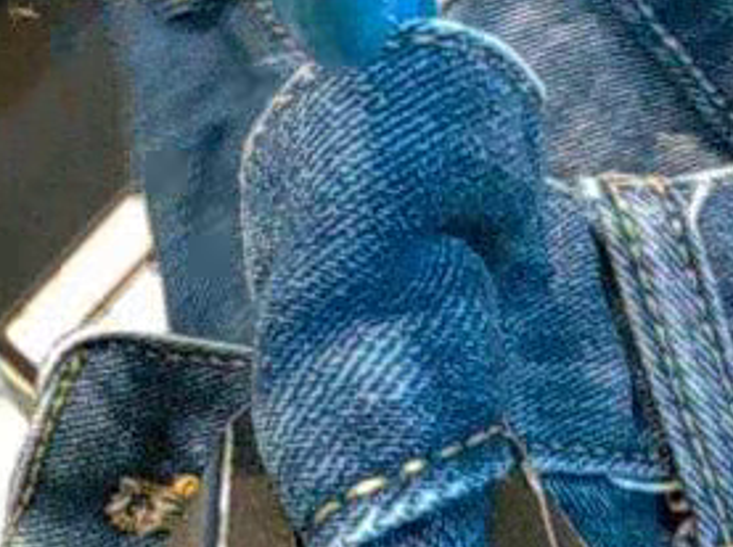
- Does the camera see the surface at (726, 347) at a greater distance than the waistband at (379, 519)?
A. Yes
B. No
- A.
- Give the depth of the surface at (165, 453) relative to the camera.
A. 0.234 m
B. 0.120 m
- B.
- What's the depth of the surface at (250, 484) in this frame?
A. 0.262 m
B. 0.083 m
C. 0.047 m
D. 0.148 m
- B.
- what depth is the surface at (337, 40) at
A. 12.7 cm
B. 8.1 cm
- B.
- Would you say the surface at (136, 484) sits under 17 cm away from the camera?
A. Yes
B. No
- A.
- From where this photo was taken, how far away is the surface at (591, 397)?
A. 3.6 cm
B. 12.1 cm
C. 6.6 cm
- B.
